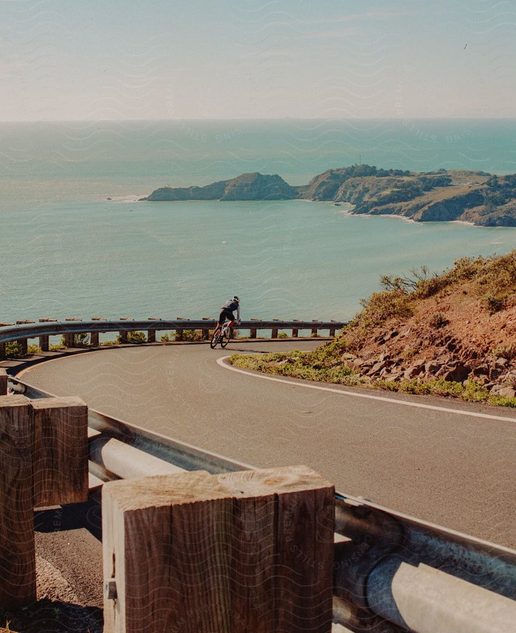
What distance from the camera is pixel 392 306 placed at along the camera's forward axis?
18454 mm

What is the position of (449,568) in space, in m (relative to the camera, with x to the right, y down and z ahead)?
(0.51, 0.68, 2.12)

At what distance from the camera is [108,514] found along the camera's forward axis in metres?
2.03

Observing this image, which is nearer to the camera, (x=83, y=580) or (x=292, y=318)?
(x=83, y=580)

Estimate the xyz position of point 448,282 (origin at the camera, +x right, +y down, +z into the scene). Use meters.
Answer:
(4.53, -0.79, 18.66)

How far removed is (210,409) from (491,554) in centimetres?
914

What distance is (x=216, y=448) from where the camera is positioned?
28.0 feet

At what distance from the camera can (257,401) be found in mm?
11793

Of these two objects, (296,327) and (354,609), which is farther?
(296,327)

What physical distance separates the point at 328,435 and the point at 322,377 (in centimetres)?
573

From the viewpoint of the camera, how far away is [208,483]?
6.91 feet

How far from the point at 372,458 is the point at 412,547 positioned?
225 inches

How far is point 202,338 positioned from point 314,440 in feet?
67.8

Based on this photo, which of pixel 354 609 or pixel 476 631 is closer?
pixel 476 631

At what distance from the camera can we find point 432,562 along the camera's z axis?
215 cm

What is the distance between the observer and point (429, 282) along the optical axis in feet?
62.3

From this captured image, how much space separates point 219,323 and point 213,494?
897 inches

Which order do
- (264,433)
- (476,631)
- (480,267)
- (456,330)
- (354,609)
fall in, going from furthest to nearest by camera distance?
1. (480,267)
2. (456,330)
3. (264,433)
4. (354,609)
5. (476,631)

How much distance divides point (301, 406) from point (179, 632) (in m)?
9.33

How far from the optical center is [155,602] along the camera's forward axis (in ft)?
6.39

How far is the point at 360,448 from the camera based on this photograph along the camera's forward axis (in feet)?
27.1

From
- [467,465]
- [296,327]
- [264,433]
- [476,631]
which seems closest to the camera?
[476,631]

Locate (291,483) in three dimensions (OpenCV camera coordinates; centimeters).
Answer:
(9, 46, 216)
